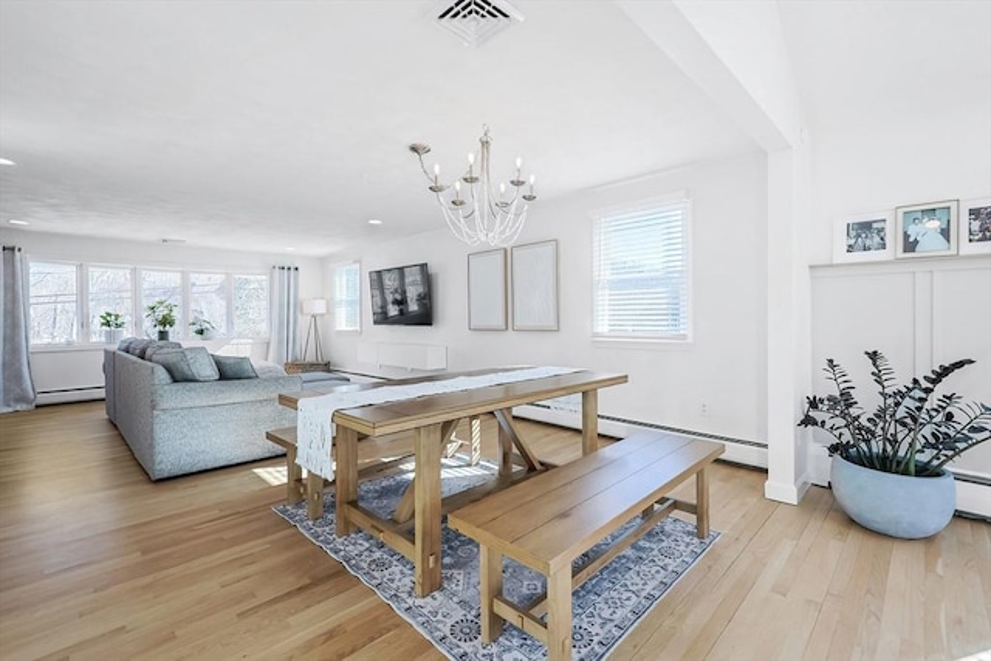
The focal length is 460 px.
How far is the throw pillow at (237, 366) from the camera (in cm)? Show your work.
Edge pixels: (212, 355), (258, 377)
Physical size ≈ 40.5 cm
Apparent size = √((258 − 212)² + (377 − 355)²) = 51 px
Depth = focal length × physical size ÷ apparent size = 460 × 40.5 ÷ 51 = 365.3 cm
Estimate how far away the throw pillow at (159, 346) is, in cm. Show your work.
Edge pixels: (138, 357), (179, 342)
Physical size ≈ 37.4 cm
Apparent size = √((179 − 138)² + (357 − 342)²) = 44 px
Depth = focal length × physical size ÷ apparent size = 460 × 37.4 ÷ 44 = 391.0 cm
